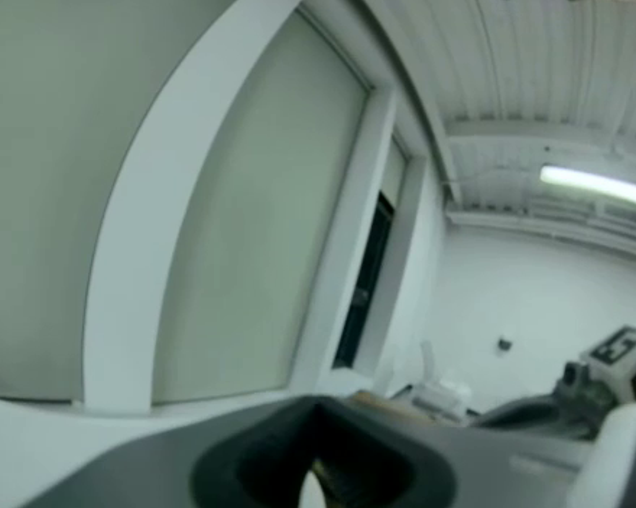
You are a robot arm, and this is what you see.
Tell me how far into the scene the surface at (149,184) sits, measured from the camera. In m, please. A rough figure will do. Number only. 0.5
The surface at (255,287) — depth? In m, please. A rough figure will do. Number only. 0.9
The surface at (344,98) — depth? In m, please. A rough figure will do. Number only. 1.3
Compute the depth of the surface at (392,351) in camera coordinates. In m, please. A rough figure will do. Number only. 1.8
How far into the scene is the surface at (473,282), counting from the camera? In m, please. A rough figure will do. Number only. 2.5
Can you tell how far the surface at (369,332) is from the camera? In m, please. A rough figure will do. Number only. 1.7
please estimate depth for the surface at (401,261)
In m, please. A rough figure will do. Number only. 1.8
